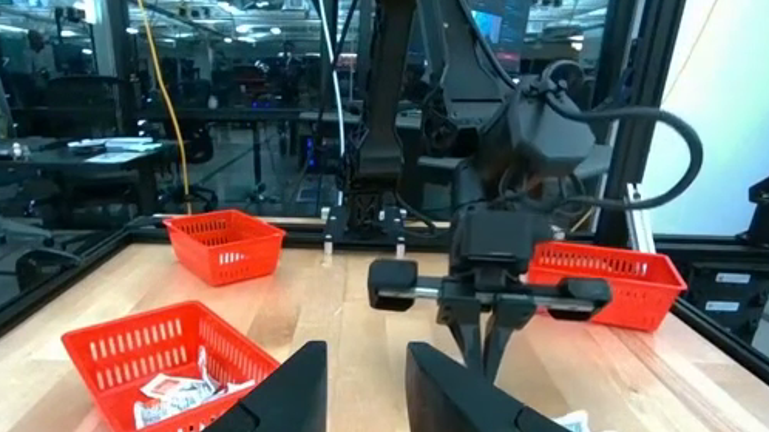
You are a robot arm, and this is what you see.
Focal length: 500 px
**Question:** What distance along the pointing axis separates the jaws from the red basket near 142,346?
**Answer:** 27.8 cm

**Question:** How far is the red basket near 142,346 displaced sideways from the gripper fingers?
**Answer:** left 16.4 cm

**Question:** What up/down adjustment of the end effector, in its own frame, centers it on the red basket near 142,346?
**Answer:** down 14.3 cm

